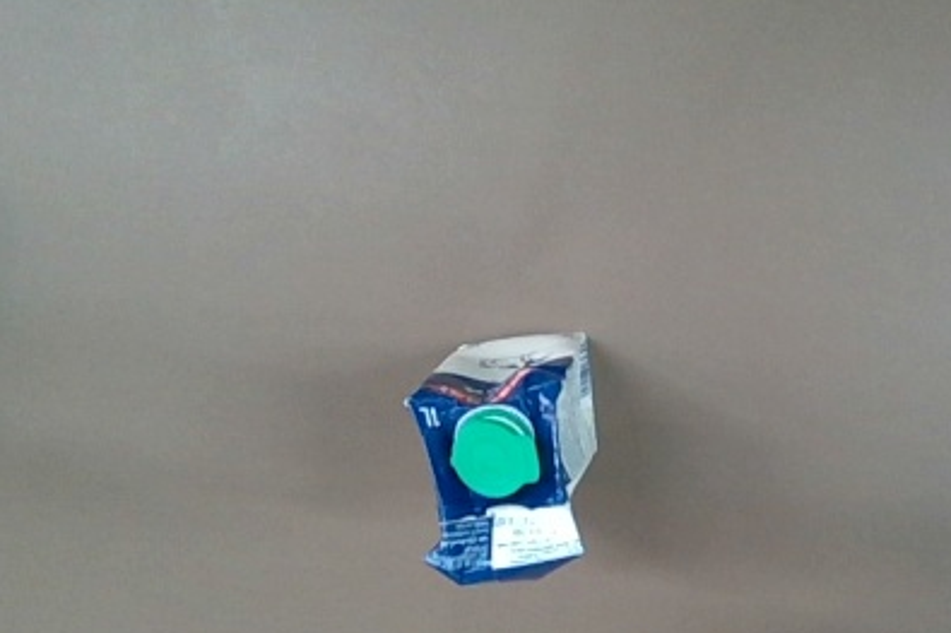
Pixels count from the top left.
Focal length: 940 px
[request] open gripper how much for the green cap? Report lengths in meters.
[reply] 0.031 meters
